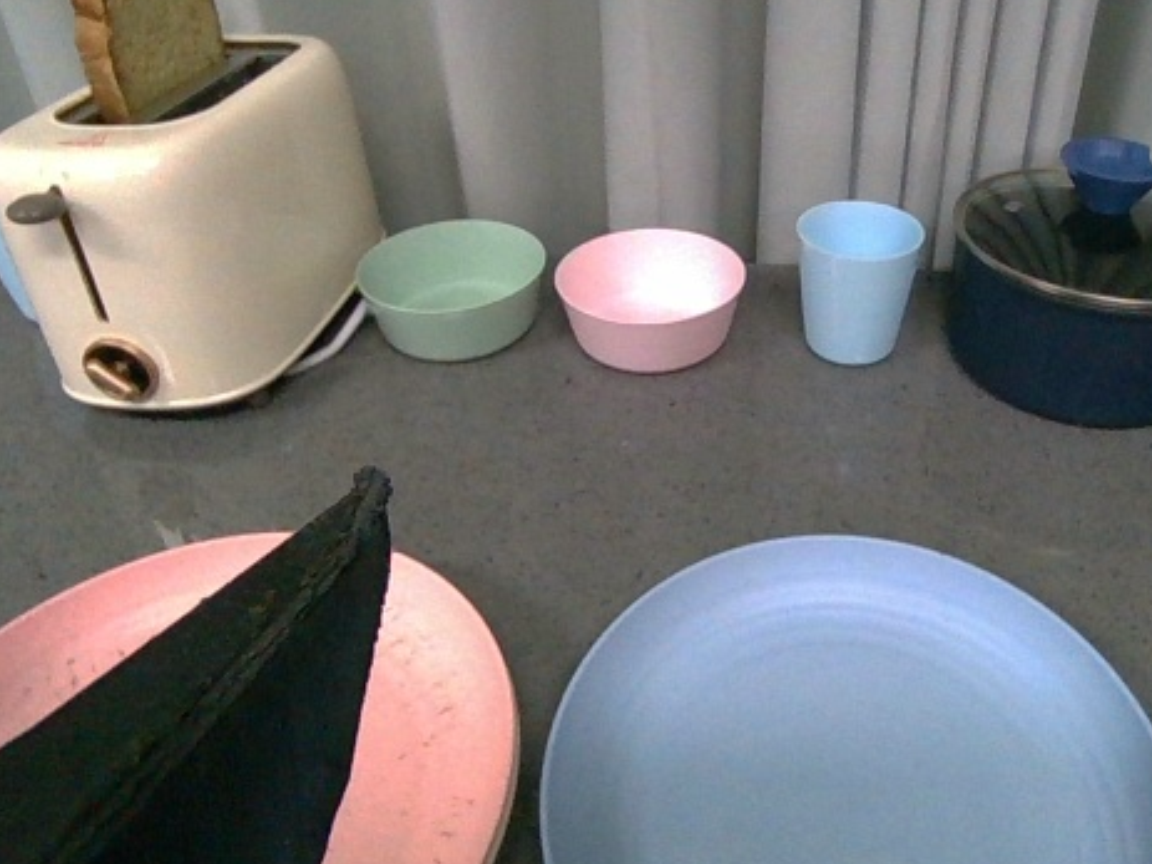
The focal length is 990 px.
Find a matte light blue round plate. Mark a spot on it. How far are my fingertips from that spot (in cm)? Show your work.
Where the fingertips would meet: at (790, 518), depth ≈ 10.0 cm
Matte light blue round plate: at (842, 708), depth ≈ 38.6 cm
Forward = object depth − fingertip depth = 38.6 − 10.0 = 28.6 cm
Right of the fingertips ≈ 4.3 cm
Down from the fingertips ≈ 13.9 cm
Total distance = √(forward² + right² + down²) = √(28.6² + 4.3² + 13.9²) = 32.1 cm
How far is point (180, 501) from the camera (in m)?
0.489
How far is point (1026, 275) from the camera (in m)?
0.521
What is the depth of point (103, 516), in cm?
48.1
